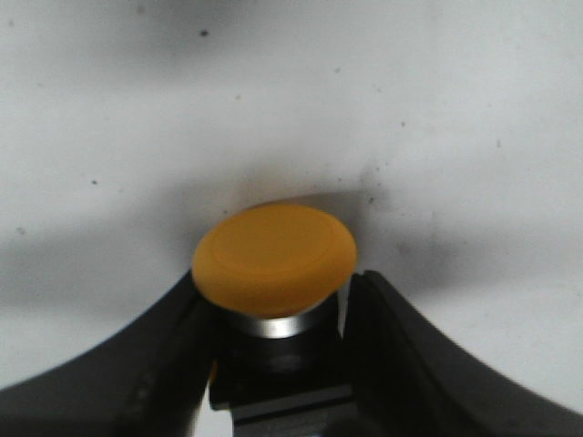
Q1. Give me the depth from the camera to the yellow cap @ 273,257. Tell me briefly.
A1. The scene depth at the yellow cap @ 273,257 is 10 centimeters.

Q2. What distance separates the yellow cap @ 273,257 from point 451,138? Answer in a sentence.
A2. The segment joining the yellow cap @ 273,257 and point 451,138 has a length of 6 centimeters.

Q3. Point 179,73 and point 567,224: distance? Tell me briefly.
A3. Point 179,73 and point 567,224 are 12 centimeters apart.

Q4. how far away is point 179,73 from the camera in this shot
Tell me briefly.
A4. The z-distance from the camera to point 179,73 is 10 centimeters.

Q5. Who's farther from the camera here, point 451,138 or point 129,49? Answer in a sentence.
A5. Between point 451,138 and point 129,49, the one lying at greater depth is point 451,138.

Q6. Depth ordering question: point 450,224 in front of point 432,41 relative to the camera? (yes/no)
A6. no

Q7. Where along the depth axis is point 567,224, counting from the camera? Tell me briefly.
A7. Point 567,224 sits 14 centimeters from the camera.

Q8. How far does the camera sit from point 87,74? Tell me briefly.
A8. Point 87,74 lies at roughly 10 centimeters from the camera.

